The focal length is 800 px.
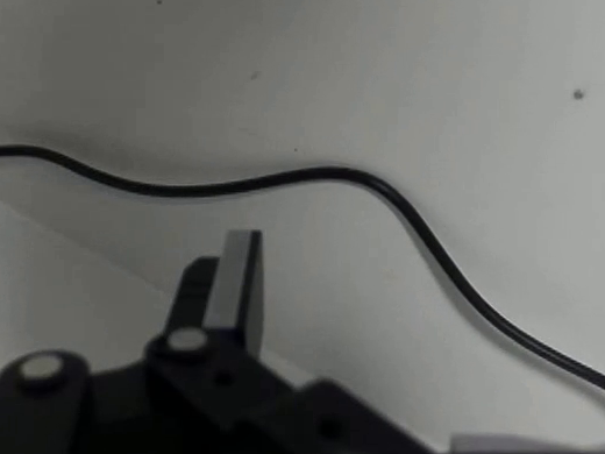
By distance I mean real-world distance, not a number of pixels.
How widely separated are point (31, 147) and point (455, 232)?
0.819 ft

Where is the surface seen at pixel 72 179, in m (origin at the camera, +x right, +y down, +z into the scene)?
(-0.140, -0.029, 0.487)

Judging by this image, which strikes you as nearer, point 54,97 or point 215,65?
point 215,65

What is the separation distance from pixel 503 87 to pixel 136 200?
0.230 meters

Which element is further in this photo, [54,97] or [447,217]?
[54,97]

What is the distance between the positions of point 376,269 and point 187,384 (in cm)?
34.8

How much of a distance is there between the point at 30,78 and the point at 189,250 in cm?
13.6

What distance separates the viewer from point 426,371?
1.595 feet

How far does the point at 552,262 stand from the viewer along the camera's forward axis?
16.15 inches

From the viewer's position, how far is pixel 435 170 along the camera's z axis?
400 millimetres

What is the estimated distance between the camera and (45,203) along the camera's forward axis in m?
0.506

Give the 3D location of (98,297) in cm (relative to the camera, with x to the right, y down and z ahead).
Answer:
(-12.6, 4.3, 50.2)

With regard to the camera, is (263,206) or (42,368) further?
(263,206)

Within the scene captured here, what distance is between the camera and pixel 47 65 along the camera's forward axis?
440mm

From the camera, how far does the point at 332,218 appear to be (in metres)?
0.440

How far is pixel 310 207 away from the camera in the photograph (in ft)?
1.445

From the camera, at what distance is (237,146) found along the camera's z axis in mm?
431

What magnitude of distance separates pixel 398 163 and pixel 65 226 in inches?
9.05

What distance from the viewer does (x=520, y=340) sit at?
0.442 metres

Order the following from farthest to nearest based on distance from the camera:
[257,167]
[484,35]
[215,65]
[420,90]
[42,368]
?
[257,167] → [215,65] → [420,90] → [484,35] → [42,368]

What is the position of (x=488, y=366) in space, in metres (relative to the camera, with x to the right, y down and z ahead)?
(0.108, 0.080, 0.468)

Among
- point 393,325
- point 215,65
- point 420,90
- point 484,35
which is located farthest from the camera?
point 393,325

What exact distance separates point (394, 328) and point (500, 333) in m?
0.061
